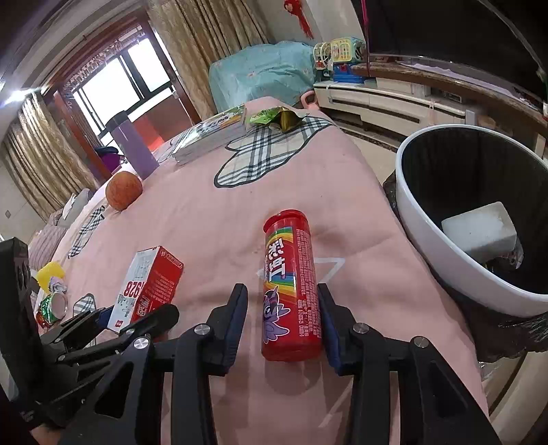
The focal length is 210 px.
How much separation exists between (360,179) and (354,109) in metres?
1.29

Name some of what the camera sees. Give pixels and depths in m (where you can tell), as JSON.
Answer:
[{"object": "small shiny can", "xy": [51, 305]}, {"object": "white block", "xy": [483, 233]}, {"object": "white trash bin", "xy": [428, 233], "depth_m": 0.094}]

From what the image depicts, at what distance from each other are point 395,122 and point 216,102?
1.80m

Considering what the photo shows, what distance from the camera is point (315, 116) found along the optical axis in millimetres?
295

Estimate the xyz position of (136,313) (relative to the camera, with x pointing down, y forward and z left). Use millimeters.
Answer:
(59, 125, 108)

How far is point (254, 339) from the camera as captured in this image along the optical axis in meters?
0.12

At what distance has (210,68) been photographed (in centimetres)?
161.0

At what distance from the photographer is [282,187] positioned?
0.20 metres

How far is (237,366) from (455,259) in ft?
0.44

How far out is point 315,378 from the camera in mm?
90

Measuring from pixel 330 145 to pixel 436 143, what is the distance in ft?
0.40

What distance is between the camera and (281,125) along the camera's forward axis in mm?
276

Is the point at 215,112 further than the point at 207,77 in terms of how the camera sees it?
Yes

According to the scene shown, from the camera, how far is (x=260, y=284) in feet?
0.46

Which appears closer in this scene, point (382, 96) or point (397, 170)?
point (397, 170)

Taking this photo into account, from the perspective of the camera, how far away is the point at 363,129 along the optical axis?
1.19 m

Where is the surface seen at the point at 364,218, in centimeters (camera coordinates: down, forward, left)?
(-1.2, 13.7, -5.9)
